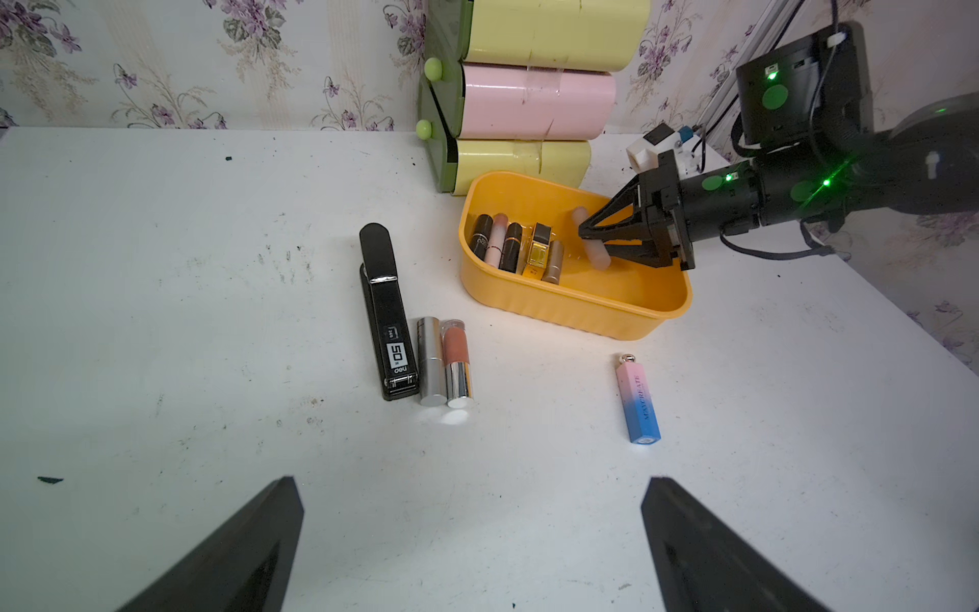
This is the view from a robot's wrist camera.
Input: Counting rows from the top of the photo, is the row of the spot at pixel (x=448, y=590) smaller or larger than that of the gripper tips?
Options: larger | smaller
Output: larger
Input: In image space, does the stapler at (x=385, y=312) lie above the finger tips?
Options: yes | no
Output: yes
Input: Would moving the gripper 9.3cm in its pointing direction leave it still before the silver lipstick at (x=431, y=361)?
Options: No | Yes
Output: Yes
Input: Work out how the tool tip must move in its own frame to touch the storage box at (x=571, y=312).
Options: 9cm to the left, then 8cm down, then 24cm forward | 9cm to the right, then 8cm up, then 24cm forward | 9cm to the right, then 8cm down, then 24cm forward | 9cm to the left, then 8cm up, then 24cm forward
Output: 9cm to the right, then 8cm down, then 24cm forward
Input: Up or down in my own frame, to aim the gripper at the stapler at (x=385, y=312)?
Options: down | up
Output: down
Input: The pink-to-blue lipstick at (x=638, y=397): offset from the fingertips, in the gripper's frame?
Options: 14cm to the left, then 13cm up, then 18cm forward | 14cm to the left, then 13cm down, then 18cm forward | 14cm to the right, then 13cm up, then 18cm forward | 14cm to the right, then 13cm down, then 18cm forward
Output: 14cm to the right, then 13cm down, then 18cm forward
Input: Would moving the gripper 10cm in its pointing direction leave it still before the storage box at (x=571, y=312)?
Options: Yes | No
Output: Yes
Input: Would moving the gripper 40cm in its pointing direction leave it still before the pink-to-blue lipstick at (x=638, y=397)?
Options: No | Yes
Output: No
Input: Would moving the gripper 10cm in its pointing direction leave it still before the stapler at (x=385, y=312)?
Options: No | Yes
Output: Yes
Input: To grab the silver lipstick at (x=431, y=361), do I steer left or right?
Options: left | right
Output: left
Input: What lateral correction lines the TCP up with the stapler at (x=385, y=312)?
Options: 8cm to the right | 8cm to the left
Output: 8cm to the left
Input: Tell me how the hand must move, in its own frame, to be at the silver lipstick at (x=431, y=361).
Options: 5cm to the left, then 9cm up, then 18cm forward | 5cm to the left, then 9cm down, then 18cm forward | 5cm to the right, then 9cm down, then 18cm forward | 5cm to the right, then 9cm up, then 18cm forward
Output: 5cm to the left, then 9cm down, then 18cm forward
